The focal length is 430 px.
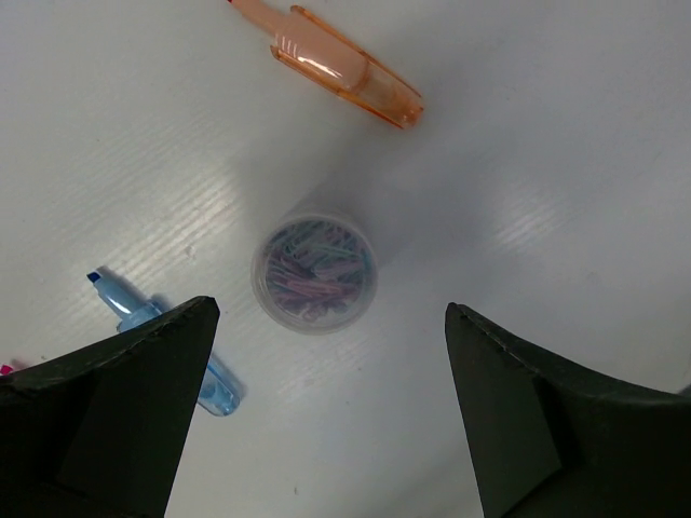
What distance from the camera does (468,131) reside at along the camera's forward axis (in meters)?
0.237

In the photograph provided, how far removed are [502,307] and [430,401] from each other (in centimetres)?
7.8

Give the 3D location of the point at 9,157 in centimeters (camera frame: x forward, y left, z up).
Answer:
(21.7, 17.4, 5.5)

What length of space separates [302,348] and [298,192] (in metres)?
0.094

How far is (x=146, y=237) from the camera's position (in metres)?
0.234

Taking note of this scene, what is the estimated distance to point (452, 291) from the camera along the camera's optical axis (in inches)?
10.26

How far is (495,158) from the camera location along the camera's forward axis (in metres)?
0.242

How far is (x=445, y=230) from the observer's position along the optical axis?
0.250 metres

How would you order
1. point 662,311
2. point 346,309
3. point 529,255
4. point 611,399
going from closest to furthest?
point 611,399
point 346,309
point 529,255
point 662,311

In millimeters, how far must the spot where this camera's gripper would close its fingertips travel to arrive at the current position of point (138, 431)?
70

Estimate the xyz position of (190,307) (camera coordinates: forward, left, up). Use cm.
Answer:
(13.4, 4.9, -1.4)

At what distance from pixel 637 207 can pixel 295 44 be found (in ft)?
0.734

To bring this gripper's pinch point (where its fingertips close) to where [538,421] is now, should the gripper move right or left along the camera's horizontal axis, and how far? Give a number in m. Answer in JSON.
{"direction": "right", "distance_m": 0.042}

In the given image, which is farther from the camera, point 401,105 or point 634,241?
point 634,241

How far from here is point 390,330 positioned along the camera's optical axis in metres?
0.263

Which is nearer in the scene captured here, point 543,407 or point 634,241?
point 543,407

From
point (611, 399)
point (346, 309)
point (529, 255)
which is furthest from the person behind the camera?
point (529, 255)

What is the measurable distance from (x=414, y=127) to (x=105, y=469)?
20.8 centimetres

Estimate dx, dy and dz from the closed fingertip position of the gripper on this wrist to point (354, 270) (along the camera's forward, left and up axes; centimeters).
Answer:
(5.8, -1.1, 1.3)

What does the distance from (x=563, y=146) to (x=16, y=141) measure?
0.975 feet

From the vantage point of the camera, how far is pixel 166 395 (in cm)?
11.2

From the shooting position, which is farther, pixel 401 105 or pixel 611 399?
pixel 401 105

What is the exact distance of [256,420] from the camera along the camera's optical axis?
0.884ft

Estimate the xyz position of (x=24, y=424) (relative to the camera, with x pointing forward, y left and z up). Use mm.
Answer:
(63, 48, -24)

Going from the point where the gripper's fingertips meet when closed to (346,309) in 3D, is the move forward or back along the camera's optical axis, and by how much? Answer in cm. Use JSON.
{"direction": "forward", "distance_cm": 5.7}

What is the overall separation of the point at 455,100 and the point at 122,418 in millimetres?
216

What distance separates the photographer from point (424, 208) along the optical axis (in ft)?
0.806
